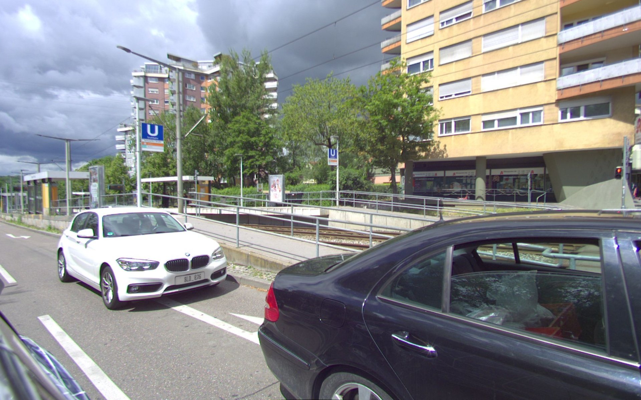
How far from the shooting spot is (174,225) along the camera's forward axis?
6.33 metres

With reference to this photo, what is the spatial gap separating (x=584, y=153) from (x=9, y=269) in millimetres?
28122

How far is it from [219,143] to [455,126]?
127 ft

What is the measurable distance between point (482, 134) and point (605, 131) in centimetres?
680

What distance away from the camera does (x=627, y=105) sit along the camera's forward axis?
61.8 ft

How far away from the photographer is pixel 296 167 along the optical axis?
222 feet

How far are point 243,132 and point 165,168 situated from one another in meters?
15.9

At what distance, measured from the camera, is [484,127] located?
24.5 m

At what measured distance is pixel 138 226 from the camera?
7.45 meters

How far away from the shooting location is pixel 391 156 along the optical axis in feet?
79.8

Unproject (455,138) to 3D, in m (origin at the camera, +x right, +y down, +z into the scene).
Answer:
(10.77, -4.50, 25.68)

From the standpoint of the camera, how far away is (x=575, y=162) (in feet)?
70.6

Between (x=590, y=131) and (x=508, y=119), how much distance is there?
15.7ft

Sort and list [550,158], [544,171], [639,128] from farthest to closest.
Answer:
[544,171] > [550,158] > [639,128]

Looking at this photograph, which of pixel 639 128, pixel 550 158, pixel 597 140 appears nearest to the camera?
pixel 639 128

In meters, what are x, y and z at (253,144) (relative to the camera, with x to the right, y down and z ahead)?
(-9.51, -8.19, 51.34)

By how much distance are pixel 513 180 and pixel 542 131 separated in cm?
593

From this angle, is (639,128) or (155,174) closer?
(639,128)

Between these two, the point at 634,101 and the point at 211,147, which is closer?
the point at 634,101

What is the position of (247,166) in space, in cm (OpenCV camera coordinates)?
(-1013, -474, 4965)

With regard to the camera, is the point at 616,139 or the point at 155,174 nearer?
the point at 616,139

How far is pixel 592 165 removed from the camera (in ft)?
68.7

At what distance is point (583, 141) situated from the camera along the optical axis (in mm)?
20218
